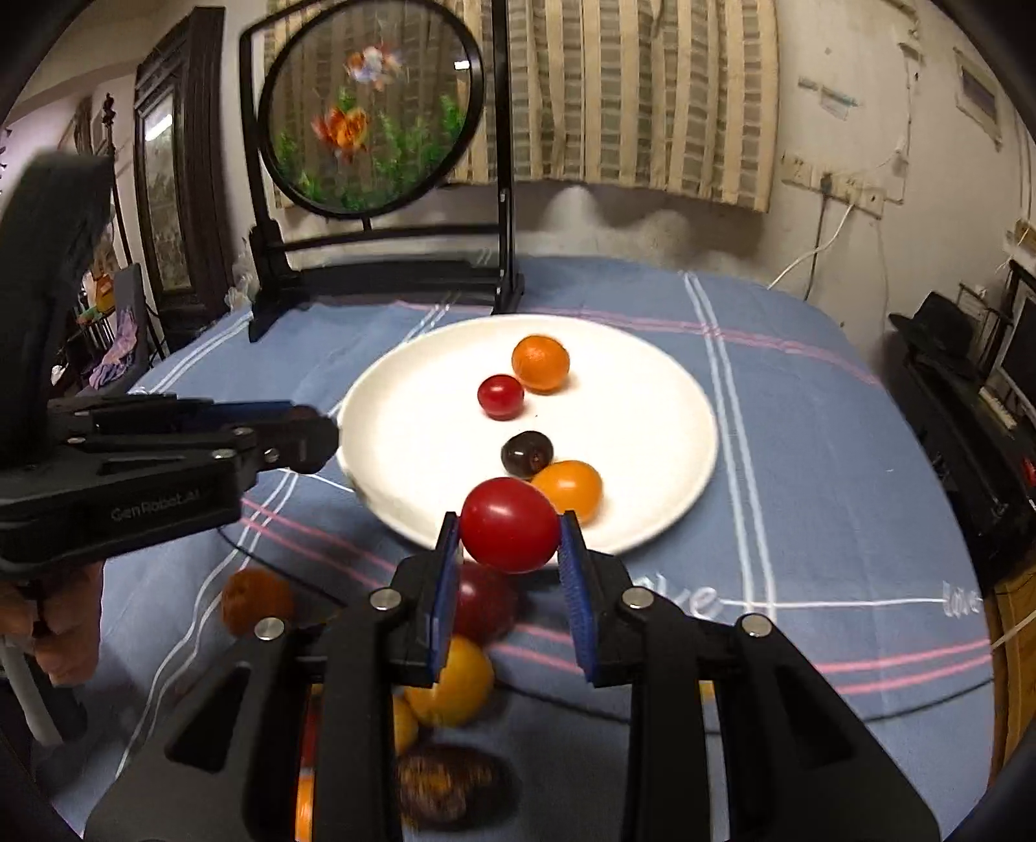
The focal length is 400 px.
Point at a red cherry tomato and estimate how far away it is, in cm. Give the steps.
Pixel: (509, 524)
Edge pixels: (493, 567), (527, 483)
Size in the image = sqrt((527 - 493)^2 + (567 - 483)^2) = 91 px
Real size: about 2.6 cm
Distance = focal length * real size / size in the image = 400 * 2.6 / 91 = 11.4 cm
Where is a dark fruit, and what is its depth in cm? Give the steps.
Pixel: (526, 451)
Edge pixels: (505, 468), (548, 438)
Size in the image = sqrt((548 - 505)^2 + (468 - 438)^2) = 52 px
Real size: about 3.1 cm
Distance = focal length * real size / size in the image = 400 * 3.1 / 52 = 23.8 cm
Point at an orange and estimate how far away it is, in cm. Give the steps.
Pixel: (537, 361)
Edge pixels: (512, 360), (569, 367)
Size in the image = sqrt((569 - 512)^2 + (367 - 360)^2) = 57 px
Real size: about 4.4 cm
Distance = focal length * real size / size in the image = 400 * 4.4 / 57 = 30.9 cm
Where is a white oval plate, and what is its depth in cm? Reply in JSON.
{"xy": [419, 440], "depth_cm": 27.5}
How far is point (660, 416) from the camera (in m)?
0.272
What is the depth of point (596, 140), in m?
0.717
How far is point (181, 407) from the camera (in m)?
0.126
